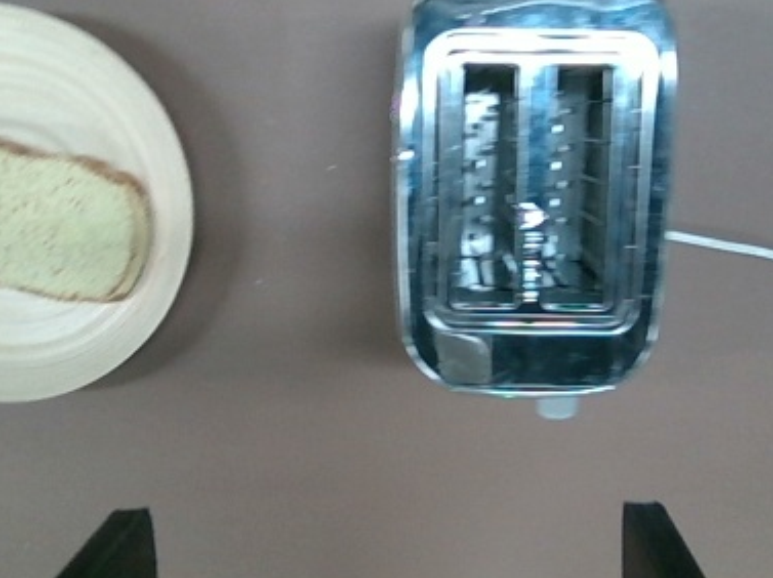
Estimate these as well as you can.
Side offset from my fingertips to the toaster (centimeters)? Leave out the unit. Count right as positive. 6.9
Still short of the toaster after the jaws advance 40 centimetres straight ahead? Nope.
